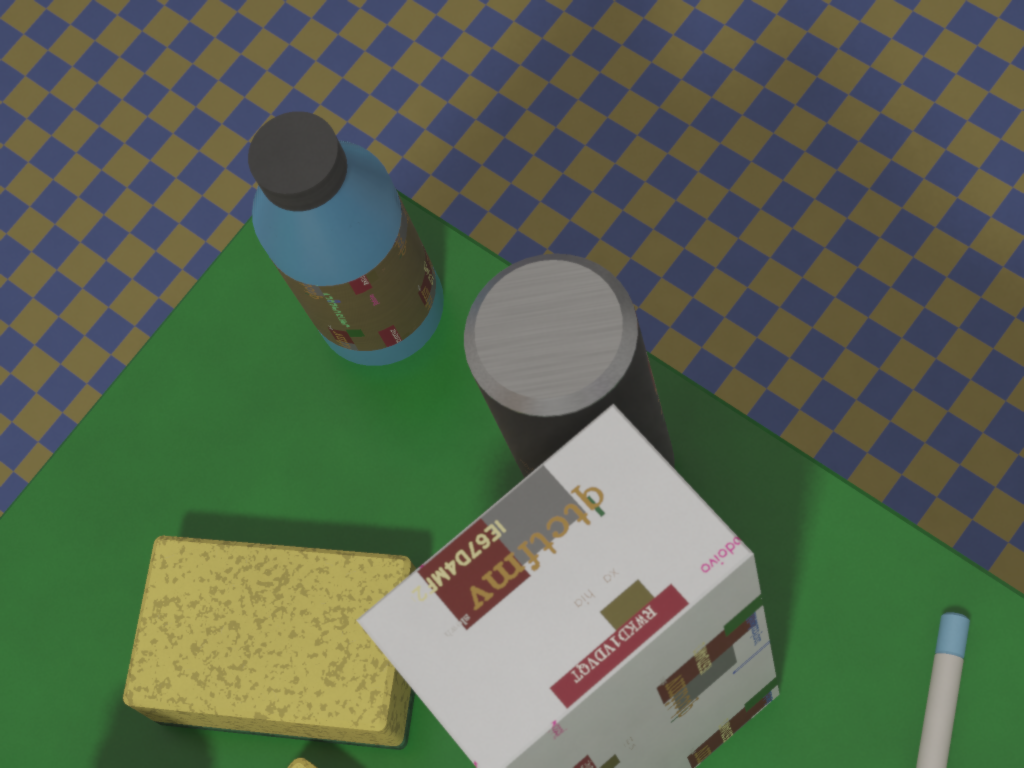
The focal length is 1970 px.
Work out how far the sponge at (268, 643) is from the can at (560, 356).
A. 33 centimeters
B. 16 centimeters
B

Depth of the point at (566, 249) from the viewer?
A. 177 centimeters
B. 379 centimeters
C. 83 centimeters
A

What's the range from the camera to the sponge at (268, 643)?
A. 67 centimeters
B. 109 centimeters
A

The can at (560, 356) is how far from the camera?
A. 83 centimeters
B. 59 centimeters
B

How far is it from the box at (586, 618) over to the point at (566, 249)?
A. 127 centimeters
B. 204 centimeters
A

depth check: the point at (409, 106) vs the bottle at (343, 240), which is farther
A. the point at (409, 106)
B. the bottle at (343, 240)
A

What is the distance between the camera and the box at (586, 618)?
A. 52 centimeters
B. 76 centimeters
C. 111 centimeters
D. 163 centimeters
A

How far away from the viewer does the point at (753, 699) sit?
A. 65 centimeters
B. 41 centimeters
A

